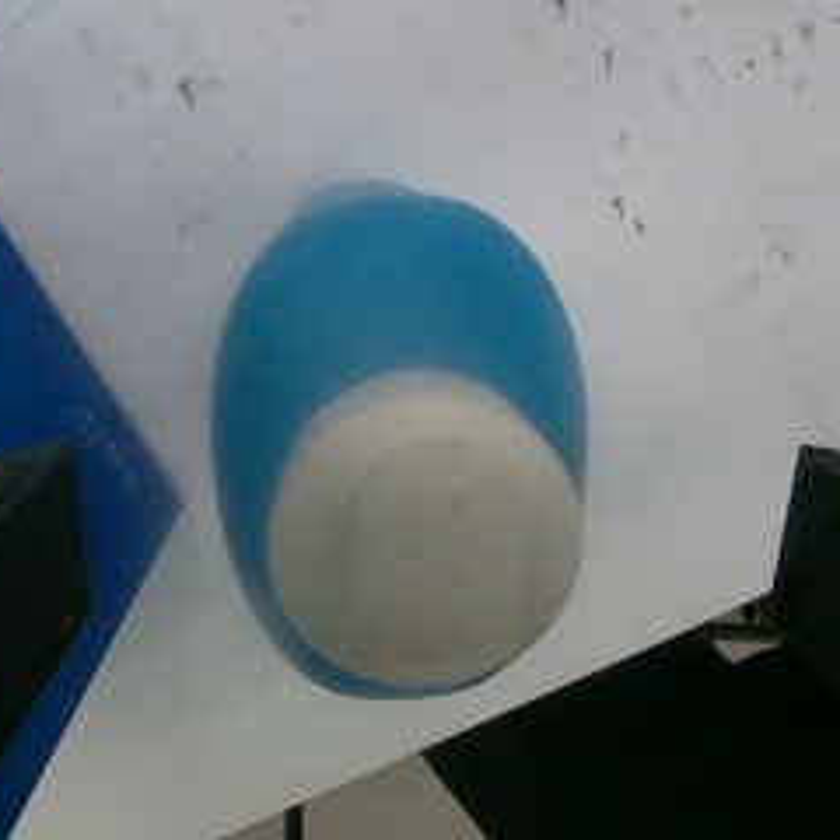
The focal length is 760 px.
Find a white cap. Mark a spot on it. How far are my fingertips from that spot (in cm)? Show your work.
Where the fingertips would meet: pixel (418, 472), depth ~ 11.4 cm
White cap: pixel (421, 540), depth ~ 6.7 cm
Ahead = object depth - fingertip depth = 6.7 - 11.4 = -4.7 cm
Right of the fingertips ~ -0.4 cm
Down from the fingertips ~ 0.3 cm
Distance = sqrt(ahead**2 + right**2 + down**2) = sqrt((-4.7)**2 + (-0.4)**2 + 0.3**2) = 4.7 cm
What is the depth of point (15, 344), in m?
0.21
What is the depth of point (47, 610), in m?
0.09
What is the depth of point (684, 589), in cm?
28.5
